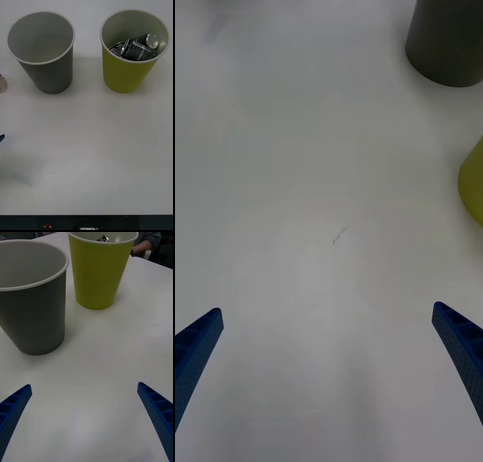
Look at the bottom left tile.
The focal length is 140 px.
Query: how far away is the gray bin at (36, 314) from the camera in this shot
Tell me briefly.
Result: Roughly 28.4 cm.
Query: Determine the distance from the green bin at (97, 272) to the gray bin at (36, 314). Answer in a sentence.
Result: I'd say 24.3 cm.
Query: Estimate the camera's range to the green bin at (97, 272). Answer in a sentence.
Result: The green bin at (97, 272) sits about 41.4 cm away.
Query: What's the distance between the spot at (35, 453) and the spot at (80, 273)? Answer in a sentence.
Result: It's about 48.4 cm.
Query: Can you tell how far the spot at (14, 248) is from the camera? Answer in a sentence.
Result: Its depth is about 33.4 cm.
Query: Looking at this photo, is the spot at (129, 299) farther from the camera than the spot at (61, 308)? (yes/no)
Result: yes
